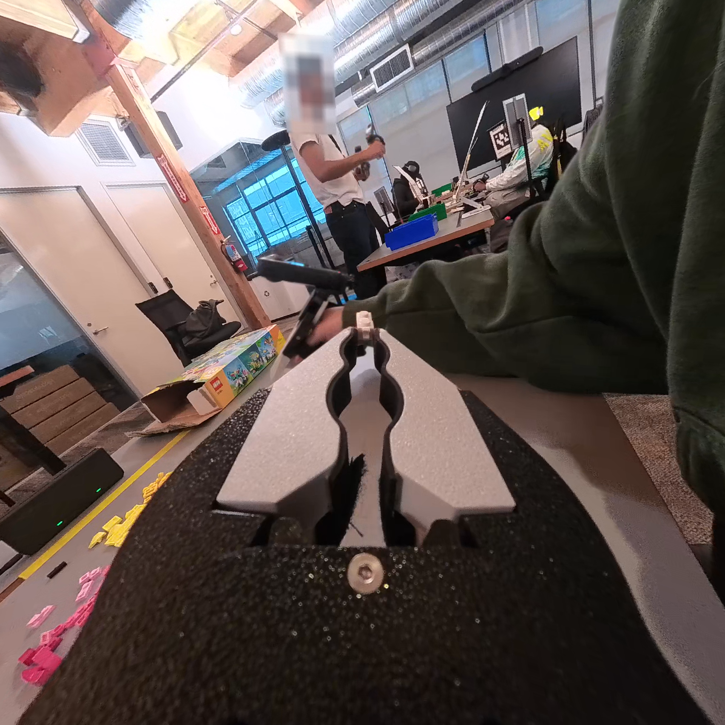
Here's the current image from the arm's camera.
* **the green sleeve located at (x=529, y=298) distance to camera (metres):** 0.261
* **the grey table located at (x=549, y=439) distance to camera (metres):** 0.240
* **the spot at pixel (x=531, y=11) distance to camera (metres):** 4.314
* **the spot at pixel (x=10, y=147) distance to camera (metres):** 3.023
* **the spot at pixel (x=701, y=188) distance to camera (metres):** 0.119
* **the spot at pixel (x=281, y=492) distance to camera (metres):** 0.066
